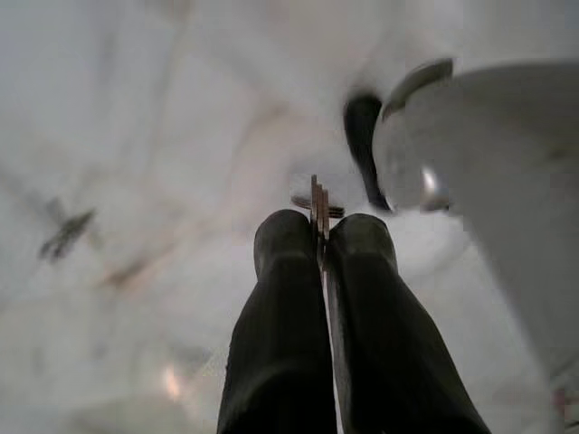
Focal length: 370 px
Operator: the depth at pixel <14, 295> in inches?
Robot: 35.1 inches
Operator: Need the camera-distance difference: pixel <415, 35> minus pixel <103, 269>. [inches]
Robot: -11.2 inches
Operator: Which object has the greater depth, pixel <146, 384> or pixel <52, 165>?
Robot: Pixel <146, 384>
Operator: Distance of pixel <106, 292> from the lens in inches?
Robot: 33.7 inches
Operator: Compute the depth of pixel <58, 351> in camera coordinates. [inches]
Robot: 36.4 inches
